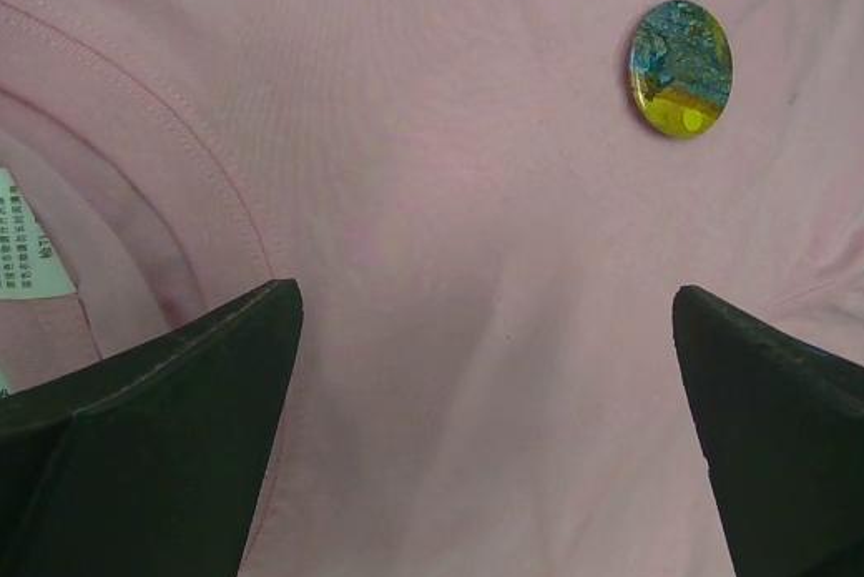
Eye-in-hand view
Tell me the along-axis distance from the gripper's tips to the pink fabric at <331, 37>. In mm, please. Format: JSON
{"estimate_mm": 64}
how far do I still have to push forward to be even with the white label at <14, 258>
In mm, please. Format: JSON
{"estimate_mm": 7}
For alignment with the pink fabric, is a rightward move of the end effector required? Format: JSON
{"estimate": false}
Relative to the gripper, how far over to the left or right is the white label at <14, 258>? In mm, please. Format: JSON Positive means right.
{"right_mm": -111}
